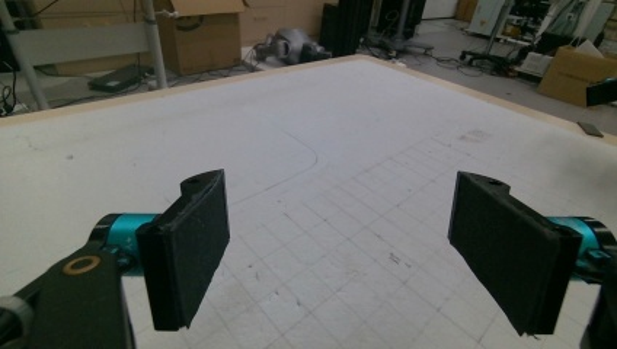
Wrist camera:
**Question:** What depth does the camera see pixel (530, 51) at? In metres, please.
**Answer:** 2.957

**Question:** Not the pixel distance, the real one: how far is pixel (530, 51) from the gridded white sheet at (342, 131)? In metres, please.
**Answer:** 3.499

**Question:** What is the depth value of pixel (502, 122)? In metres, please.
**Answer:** 0.432

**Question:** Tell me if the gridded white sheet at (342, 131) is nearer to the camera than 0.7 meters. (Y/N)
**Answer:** Y.

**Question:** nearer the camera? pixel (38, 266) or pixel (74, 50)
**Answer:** pixel (38, 266)

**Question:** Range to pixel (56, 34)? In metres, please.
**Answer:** 1.438

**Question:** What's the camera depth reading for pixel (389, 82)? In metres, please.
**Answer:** 0.539

